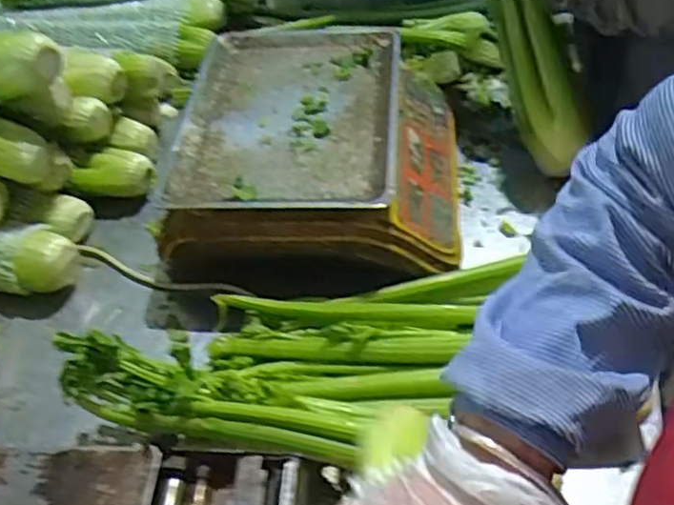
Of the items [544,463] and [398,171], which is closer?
[544,463]

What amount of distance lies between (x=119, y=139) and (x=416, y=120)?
39.1 cm

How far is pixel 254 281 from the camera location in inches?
30.23

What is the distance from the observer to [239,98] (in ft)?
2.820

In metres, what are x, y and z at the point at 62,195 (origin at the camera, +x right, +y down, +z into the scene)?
(-0.333, -0.069, 0.838)

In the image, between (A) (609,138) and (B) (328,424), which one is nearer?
(A) (609,138)

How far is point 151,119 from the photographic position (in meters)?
1.018

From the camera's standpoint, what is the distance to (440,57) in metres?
1.024

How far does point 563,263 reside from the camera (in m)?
0.336

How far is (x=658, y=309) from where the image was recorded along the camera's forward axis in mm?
323

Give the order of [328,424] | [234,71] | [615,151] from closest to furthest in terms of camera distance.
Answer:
[615,151] < [328,424] < [234,71]

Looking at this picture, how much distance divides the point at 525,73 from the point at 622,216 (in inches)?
23.39

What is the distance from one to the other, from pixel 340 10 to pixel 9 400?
2.791ft

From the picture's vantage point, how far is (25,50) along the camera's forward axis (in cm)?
73.3

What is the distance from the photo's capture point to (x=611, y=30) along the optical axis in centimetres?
71.0

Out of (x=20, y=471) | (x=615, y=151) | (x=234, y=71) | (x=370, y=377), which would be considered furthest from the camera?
(x=234, y=71)

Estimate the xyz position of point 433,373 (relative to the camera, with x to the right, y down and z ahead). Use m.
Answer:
(0.085, 0.106, 0.607)

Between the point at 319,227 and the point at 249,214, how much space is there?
73mm

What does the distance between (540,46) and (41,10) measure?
2.855 ft

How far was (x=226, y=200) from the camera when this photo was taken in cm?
70.8

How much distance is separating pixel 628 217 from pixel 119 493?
1.110 feet

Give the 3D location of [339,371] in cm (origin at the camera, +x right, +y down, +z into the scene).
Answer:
(0.3, 11.0, 63.8)

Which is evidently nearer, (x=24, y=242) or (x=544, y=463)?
(x=544, y=463)
